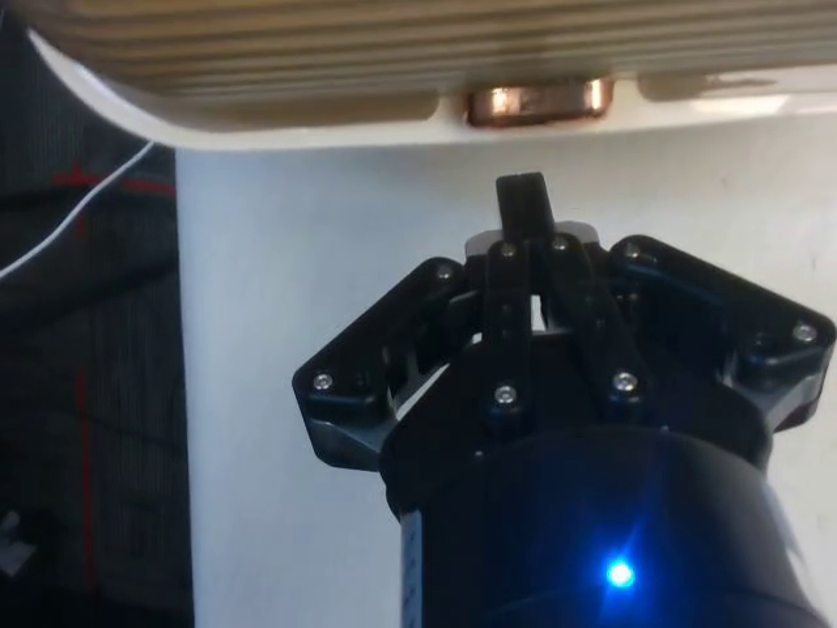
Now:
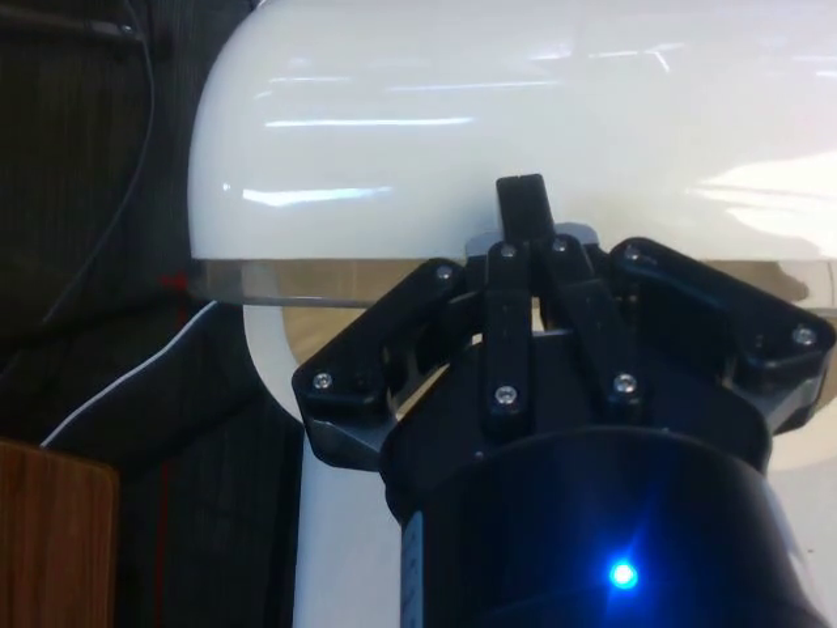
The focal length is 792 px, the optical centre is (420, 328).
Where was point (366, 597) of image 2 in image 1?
[289, 465]
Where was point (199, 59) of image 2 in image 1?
out of view
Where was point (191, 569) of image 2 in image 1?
[124, 512]
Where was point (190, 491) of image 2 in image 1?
[113, 423]
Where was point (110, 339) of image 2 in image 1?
[0, 251]
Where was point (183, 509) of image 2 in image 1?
[108, 444]
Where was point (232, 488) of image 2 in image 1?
[161, 416]
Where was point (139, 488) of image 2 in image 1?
[54, 425]
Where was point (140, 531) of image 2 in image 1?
[61, 474]
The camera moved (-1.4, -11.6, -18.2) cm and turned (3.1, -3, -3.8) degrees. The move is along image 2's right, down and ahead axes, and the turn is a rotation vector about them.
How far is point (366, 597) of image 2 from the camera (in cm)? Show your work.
Match in image 1: (289, 465)
Lens distortion: small
With the camera's turn undone = (289, 465) rotated by (-3.1, 3, 3.8) degrees = (320, 501)
Parallax in y = 501 − 597 = -96 px
Pixels from centre = 501 − 328 = 173 px
Depth = (focal length × move down − pixels from centre × move ahead) ÷ parallax = (792 × (-11.6) − 173 × (-18.2)) ÷ (-96) = (-9187.2 − (-3148.6)) ÷ (-96) = -6038.6 ÷ (-96) = 62.9 cm
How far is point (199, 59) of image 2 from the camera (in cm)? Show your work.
Match in image 1: out of view, so can't triangulate
Estimated depth ≈ 137.7 cm
